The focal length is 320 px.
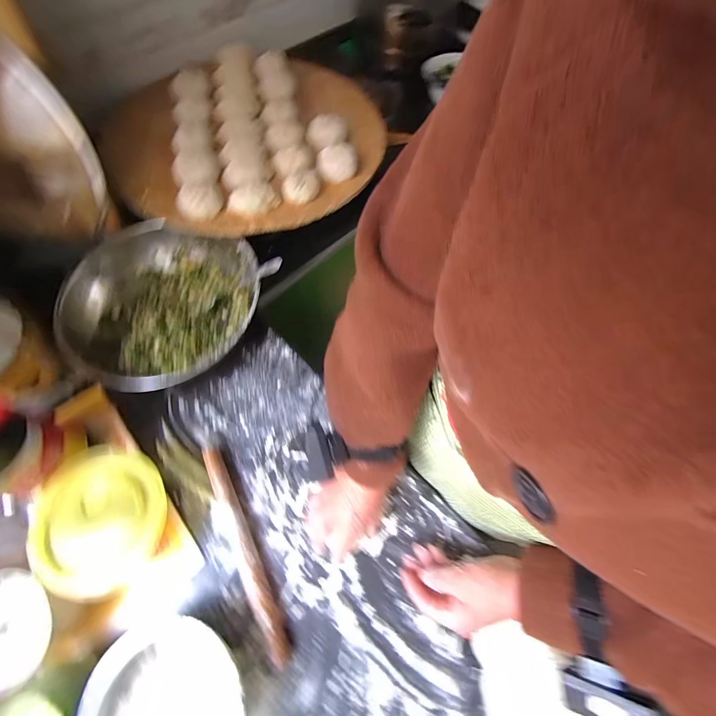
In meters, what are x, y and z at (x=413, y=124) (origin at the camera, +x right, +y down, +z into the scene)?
(0.140, -0.593, 0.815)

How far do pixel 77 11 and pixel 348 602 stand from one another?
1.10m

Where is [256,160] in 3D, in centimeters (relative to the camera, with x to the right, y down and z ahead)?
(-18.7, -36.6, 59.3)

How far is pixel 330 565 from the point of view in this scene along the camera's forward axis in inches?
17.18

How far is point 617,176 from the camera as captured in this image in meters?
0.11

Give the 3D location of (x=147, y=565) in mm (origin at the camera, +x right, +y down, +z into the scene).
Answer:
(-300, 296, 458)

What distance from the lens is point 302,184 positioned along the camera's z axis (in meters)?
0.56

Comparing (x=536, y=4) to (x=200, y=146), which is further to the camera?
(x=200, y=146)

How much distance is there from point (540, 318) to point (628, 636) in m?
0.32

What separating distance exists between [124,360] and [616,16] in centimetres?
60.8

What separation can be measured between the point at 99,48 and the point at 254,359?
2.372ft

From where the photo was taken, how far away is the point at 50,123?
1.550 feet

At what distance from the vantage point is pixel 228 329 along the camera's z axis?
0.55 meters

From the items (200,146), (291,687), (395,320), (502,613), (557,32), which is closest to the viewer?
(557,32)

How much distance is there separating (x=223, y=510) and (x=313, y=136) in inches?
26.75

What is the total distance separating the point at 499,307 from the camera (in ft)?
0.55

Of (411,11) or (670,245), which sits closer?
(670,245)

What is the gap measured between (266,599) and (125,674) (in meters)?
0.15

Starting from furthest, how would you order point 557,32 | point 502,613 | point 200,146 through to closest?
point 200,146 → point 502,613 → point 557,32

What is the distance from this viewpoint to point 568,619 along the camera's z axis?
294 millimetres

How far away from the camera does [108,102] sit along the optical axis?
2.281 ft

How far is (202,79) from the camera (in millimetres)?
681

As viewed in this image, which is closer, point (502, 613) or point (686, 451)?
point (686, 451)
